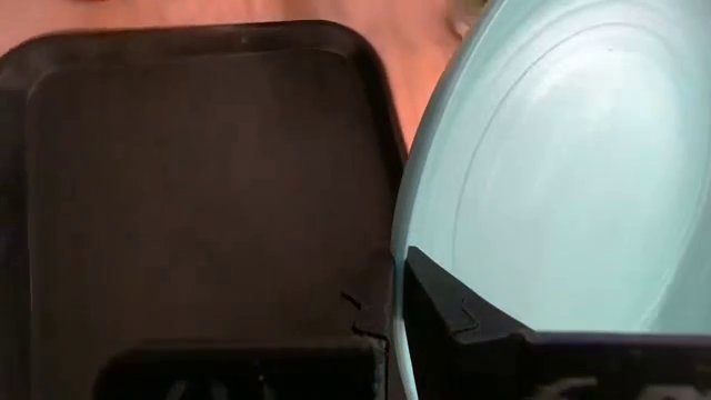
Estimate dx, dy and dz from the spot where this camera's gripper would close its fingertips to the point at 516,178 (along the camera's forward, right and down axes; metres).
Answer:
(0.022, 0.046, -0.027)

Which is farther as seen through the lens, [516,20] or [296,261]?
[296,261]

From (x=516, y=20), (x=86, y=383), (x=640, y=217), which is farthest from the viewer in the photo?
(x=86, y=383)

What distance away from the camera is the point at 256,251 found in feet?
1.08

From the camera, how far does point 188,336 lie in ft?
0.98

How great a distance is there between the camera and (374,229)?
360 millimetres

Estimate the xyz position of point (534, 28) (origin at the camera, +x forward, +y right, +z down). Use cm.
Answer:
(11.2, 5.4, -5.4)

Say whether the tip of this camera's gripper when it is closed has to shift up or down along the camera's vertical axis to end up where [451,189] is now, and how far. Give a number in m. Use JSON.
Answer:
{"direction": "up", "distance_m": 0.022}

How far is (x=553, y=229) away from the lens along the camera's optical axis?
144 millimetres

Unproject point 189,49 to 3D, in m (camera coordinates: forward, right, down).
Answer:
(0.360, -0.174, -0.153)

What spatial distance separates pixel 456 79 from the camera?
0.10 metres

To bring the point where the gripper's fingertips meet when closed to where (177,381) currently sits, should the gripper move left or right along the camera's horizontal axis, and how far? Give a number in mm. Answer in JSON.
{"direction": "left", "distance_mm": 29}

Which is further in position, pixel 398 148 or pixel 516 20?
pixel 398 148

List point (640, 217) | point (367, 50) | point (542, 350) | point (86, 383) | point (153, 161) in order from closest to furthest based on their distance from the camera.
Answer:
point (542, 350) < point (640, 217) < point (86, 383) < point (153, 161) < point (367, 50)

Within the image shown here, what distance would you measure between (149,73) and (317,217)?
0.715ft

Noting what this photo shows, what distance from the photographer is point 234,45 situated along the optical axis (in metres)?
0.37

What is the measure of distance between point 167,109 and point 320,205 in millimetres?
175

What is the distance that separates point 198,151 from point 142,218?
0.254 feet

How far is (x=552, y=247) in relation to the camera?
145mm

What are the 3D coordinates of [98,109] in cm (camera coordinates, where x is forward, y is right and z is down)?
(33.3, -24.7, -8.6)

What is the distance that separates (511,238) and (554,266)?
2.8 cm

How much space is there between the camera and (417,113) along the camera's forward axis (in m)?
0.41

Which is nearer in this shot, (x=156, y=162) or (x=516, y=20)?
(x=516, y=20)

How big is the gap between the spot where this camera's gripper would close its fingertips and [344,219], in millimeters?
248

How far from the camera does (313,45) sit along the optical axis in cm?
39.4

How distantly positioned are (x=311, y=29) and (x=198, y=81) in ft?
0.43

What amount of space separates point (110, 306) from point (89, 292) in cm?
2.0
